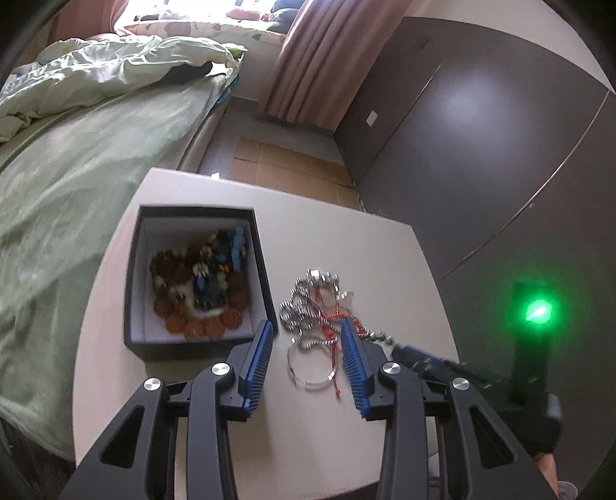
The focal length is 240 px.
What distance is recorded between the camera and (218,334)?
171 mm

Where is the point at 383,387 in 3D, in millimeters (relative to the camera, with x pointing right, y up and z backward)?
(26, -43, -70)

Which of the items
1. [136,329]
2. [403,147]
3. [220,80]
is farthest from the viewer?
[403,147]

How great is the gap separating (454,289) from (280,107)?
148.4 centimetres

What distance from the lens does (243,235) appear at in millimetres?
201

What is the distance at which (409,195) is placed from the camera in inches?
34.93

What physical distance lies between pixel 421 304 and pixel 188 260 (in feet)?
0.97

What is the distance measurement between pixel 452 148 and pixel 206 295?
90.3 cm

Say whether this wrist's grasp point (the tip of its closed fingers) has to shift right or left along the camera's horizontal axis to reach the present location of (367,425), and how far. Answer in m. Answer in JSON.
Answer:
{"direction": "right", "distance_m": 0.058}

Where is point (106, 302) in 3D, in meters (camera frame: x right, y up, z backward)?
(-0.178, -0.035, -0.151)

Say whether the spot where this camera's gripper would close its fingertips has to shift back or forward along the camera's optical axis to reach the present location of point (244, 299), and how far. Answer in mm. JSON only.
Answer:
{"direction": "forward", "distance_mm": 63}

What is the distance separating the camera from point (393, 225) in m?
0.39

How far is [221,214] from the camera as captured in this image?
19.4cm

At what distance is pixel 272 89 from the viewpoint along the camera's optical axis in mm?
1228

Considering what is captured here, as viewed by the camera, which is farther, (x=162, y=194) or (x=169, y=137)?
(x=169, y=137)

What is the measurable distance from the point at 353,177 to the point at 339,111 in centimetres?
58.3

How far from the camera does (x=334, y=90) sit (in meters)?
1.28

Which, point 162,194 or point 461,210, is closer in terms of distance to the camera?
point 162,194

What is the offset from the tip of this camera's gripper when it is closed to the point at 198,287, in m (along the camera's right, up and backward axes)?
(-0.090, 0.015, -0.049)

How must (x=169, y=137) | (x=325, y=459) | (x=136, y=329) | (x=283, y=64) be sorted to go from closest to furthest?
(x=136, y=329), (x=325, y=459), (x=169, y=137), (x=283, y=64)

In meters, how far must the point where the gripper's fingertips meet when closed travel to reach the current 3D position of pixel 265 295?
0.05

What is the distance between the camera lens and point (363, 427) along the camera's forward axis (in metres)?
0.18

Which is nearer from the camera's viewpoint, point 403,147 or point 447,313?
point 447,313

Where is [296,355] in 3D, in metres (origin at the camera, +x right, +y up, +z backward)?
(-0.010, -0.084, -0.204)

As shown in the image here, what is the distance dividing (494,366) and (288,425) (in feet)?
2.04

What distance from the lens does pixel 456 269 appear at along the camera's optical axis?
0.65m

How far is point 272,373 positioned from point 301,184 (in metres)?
1.06
